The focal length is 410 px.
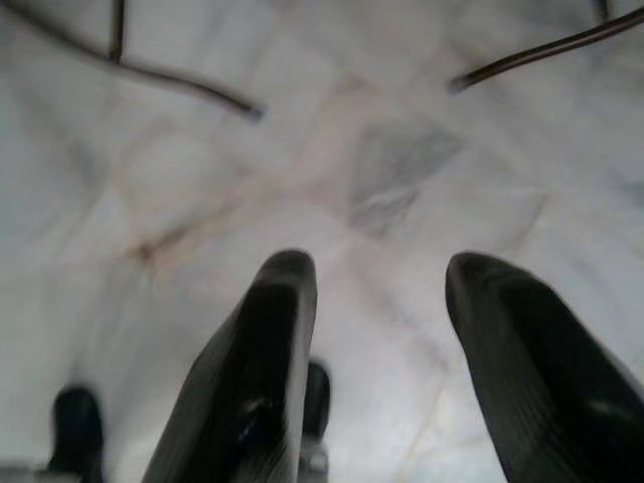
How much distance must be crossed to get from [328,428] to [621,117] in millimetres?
828

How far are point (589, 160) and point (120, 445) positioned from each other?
999 mm

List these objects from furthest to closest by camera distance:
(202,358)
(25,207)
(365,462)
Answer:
1. (25,207)
2. (365,462)
3. (202,358)

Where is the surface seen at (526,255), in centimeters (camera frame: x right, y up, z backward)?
(38.6, -3.3, -75.7)

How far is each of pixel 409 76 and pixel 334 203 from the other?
0.304 meters

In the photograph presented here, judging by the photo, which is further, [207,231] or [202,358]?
[207,231]

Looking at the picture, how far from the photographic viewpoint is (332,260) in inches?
27.12

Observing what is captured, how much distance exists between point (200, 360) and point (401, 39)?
857 millimetres

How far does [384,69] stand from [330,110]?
137mm

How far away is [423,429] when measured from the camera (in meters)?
0.656

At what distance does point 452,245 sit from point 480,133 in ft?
0.785

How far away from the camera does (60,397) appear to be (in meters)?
0.628

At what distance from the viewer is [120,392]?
65.2 cm

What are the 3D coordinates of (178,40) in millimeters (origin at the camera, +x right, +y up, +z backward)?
(-276, 383, -791)

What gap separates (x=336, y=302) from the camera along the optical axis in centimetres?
68.0

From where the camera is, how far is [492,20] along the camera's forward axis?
806mm

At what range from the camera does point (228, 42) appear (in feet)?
2.600

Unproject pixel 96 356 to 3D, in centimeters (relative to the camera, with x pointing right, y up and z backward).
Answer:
(-36.3, -19.4, -65.8)

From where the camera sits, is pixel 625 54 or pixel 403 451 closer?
pixel 403 451

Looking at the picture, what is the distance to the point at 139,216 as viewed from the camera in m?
0.712

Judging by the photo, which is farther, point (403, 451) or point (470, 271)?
point (403, 451)

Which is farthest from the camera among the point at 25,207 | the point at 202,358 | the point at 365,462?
the point at 25,207

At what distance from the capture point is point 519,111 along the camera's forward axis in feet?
2.629
